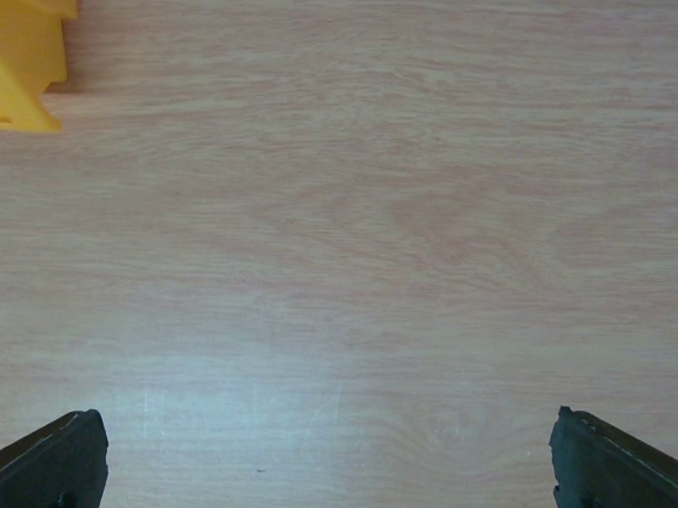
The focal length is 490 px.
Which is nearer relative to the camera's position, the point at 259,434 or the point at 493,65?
the point at 493,65

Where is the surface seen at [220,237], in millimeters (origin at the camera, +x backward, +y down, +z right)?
(-242, -8, -60)

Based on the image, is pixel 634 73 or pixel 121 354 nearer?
pixel 634 73

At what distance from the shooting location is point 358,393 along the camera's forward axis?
25.4 cm

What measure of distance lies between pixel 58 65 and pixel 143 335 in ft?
0.451

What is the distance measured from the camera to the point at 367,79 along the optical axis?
0.223 meters

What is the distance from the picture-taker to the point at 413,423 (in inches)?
10.04

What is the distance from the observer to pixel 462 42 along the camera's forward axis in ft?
0.714

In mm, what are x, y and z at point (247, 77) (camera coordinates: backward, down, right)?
(-226, -82, -43)

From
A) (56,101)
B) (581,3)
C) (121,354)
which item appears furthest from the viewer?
(121,354)

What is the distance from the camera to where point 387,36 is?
0.718 ft

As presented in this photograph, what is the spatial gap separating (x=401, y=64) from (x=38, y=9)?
0.155 m

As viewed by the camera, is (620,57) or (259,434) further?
(259,434)

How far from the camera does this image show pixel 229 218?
0.240 metres

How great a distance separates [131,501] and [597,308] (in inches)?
10.92

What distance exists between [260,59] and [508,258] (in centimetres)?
14.9

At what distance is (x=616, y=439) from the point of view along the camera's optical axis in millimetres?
77

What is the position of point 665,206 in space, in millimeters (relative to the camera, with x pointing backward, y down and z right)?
(-226, -22, 150)

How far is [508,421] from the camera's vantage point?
0.824 feet

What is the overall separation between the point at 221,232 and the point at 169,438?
123mm

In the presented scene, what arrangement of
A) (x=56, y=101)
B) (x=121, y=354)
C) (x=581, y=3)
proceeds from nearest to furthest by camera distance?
(x=581, y=3)
(x=56, y=101)
(x=121, y=354)

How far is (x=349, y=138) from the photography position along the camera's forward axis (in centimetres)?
22.9

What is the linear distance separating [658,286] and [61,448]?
25.3cm
